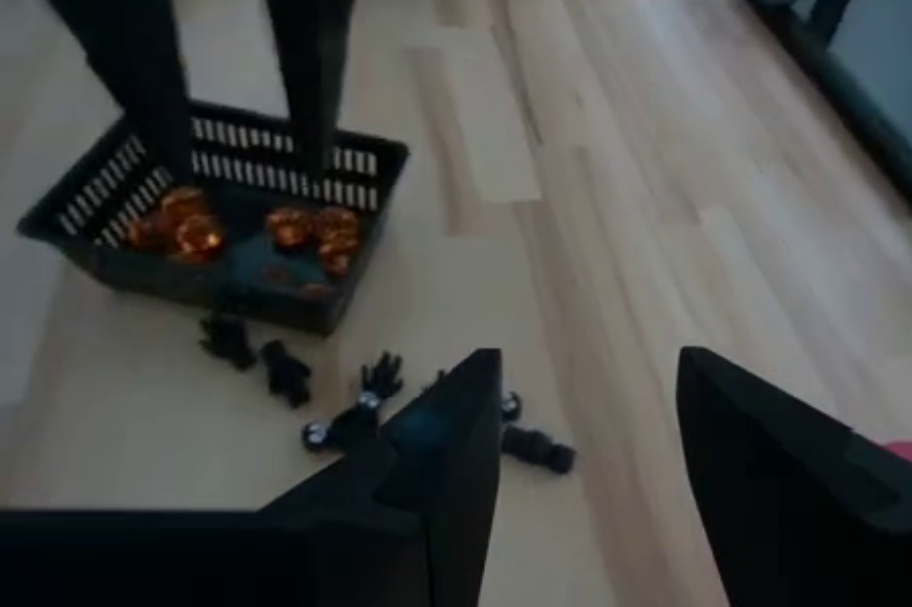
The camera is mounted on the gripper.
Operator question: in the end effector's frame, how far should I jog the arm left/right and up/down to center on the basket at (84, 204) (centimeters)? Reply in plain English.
It's 23.2 centimetres left and 3.2 centimetres down.
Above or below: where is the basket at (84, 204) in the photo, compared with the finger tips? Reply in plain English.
In the photo, the basket at (84, 204) is above the finger tips.
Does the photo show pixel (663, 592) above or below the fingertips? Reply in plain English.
Pixel (663, 592) appears below the fingertips in the photo.
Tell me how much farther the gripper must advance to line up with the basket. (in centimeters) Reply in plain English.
Estimated 22.1 centimetres.
